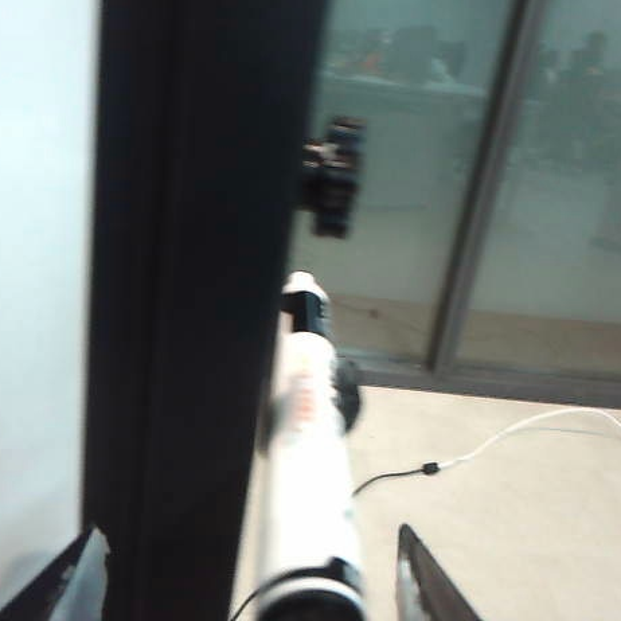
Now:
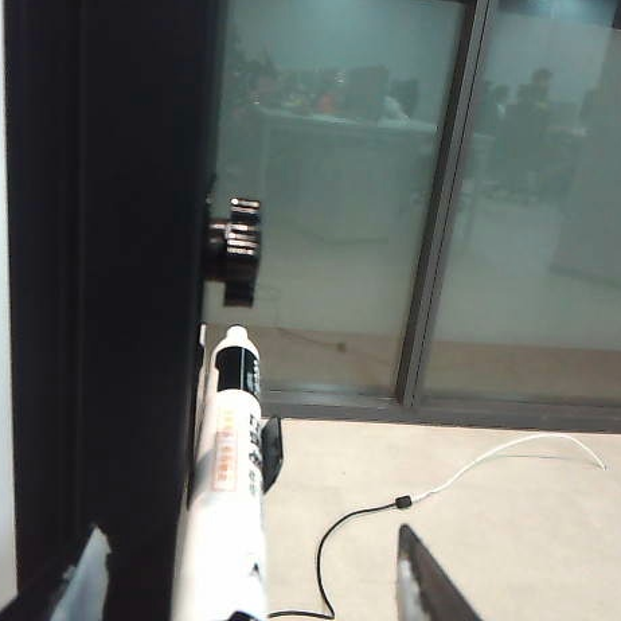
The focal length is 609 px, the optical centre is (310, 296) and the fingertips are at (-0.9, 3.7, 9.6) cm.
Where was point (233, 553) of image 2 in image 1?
[320, 496]
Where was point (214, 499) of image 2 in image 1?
[296, 439]
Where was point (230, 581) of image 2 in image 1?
[319, 525]
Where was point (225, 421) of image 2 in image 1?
[300, 363]
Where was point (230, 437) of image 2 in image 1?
[307, 379]
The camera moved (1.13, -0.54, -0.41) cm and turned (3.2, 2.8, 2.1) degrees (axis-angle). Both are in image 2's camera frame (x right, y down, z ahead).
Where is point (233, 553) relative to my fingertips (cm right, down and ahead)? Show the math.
Match in image 1: (320, 496)
Lens distortion: small
With the camera's turn undone = (320, 496) rotated by (-3.2, -2.8, -2.1) degrees = (298, 534)
Shift in x = 298 - 233 = 65 px
Pixels from centre = 298 - 310 = -12 px
Depth = (focal length * move right - pixels from centre * move ahead) / shift = (609 * 1.13 - (-12) * (-0.41)) / 65 = (688.17 - 4.92) / 65 = 683.25 / 65 = 10.5 cm
Right of the camera = (x - centre x) * depth / focal length = (233 - 310) * 10.5 / 609 = -1.3 cm
Down from the camera = (y - centre y) * depth / focal length = (553 - 296) * 10.5 / 609 = 4.4 cm
Offset = (right, down, depth) - fingertips = (-1.3, 4.4, 10.5) - (-0.9, 3.7, 9.6) = (-0.4, 0.7, 0.9) cm
Would closing now pinch that exact spot? maybe
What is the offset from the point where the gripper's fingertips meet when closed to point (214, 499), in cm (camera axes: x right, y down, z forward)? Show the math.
Match in image 1: (296, 439)
Lens distortion: small
With the camera's turn undone = (296, 439) rotated by (-3.2, -2.8, -2.1) degrees = (272, 477)
Shift in x = 272 - 214 = 58 px
Pixels from centre = 272 - 310 = -38 px
Depth = (focal length * move right - pixels from centre * move ahead) / shift = (609 * 1.13 - (-38) * (-0.41)) / 58 = (688.17 - 15.58) / 58 = 672.59 / 58 = 11.6 cm
Right of the camera = (x - centre x) * depth / focal length = (214 - 310) * 11.6 / 609 = -1.8 cm
Down from the camera = (y - centre y) * depth / focal length = (499 - 296) * 11.6 / 609 = 3.9 cm
Offset = (right, down, depth) - fingertips = (-1.8, 3.9, 11.6) - (-0.9, 3.7, 9.6) = (-0.9, 0.2, 2.0) cm
Would closing now pinch that exact spot? no
